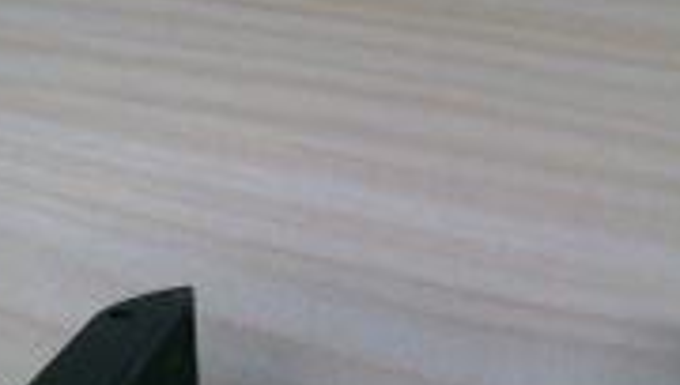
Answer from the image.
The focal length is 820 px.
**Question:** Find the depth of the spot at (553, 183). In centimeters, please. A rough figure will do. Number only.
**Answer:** 13

